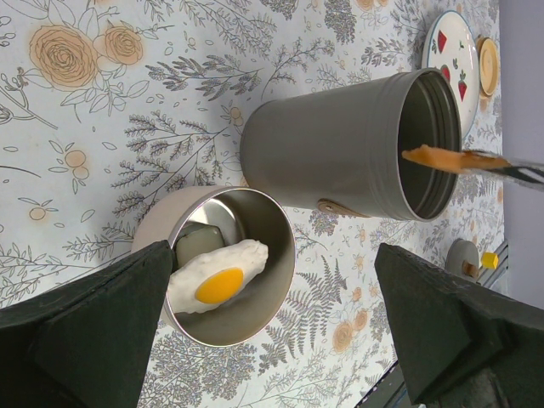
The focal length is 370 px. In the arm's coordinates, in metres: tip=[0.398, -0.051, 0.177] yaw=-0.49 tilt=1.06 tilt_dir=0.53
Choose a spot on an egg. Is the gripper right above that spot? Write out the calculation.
Egg: at (214, 275)
Spot straight below the gripper: (127, 227)
Gap right in the picture ≈ 0.043 m
Gap up in the picture ≈ -0.035 m
Picture right, in the arm's axes = (cos(yaw), sin(yaw)) = (cos(-0.49), sin(-0.49)) = (0.882, -0.471)
Picture up, in the arm's axes = (-sin(yaw), cos(yaw)) = (0.471, 0.882)
Move = gap right × picture right + gap up × picture up = 0.043 × (0.882, -0.471) + (-0.035) × (0.471, 0.882) = (0.021, -0.051) m
New position = tip + move = (0.398, -0.051) + (0.021, -0.051) = (0.419, -0.102) m
Length of the move = √(0.021² + (-0.051)²) = 0.055 m
Lined up (within 0.02 m)? 0.055 ≥ 0.02, so no
